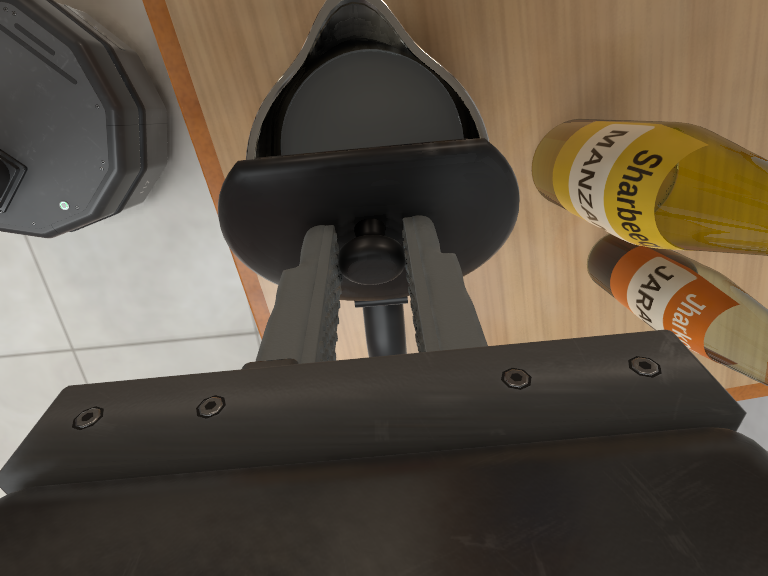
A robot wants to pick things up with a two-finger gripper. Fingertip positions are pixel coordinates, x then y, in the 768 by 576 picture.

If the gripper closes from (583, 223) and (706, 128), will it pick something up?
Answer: Yes

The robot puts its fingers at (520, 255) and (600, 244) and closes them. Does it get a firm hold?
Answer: No

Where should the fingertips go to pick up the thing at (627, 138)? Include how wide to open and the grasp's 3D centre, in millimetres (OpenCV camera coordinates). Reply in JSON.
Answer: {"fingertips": [[597, 244], [696, 116]], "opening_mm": 86, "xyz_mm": [156, -62, 260]}

